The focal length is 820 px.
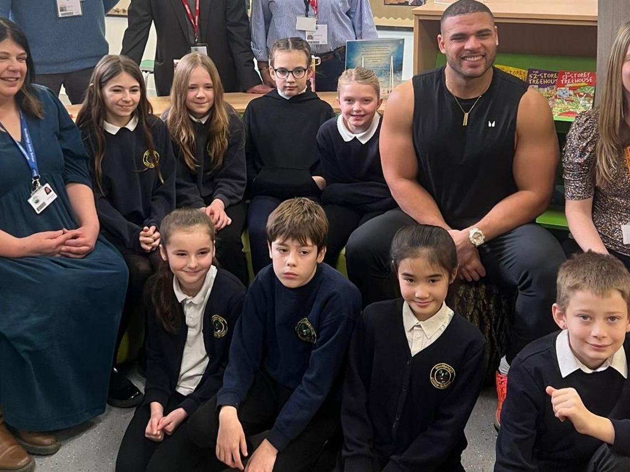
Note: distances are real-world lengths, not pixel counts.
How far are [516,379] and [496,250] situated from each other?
0.77 metres

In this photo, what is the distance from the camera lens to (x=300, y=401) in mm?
2170

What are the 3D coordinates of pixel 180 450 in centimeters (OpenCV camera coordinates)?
(-37, 58, 223)

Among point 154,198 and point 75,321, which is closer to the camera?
point 75,321

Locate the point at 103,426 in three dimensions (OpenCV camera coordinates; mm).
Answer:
(-671, 606, 2605)

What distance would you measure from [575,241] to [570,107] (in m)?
0.56

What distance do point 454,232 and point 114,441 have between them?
1246mm

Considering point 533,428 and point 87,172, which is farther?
point 87,172

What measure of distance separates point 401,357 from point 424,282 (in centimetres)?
20

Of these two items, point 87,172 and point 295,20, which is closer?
point 87,172

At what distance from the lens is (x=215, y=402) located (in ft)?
7.44

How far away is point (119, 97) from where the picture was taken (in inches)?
108

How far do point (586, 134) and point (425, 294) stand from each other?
85cm

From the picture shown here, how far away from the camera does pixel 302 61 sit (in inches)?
127

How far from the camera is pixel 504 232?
2.61 m

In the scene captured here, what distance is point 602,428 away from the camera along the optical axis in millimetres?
1741

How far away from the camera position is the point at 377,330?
83.3 inches

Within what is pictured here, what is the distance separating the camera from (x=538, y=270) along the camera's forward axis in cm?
246

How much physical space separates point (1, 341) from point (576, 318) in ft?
5.17

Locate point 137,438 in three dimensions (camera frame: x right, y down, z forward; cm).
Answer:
(-50, 57, 229)

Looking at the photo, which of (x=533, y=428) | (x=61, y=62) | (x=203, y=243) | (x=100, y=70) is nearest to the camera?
(x=533, y=428)

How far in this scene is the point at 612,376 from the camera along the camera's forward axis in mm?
1878

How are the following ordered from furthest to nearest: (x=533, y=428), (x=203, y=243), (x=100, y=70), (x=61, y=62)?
1. (x=61, y=62)
2. (x=100, y=70)
3. (x=203, y=243)
4. (x=533, y=428)
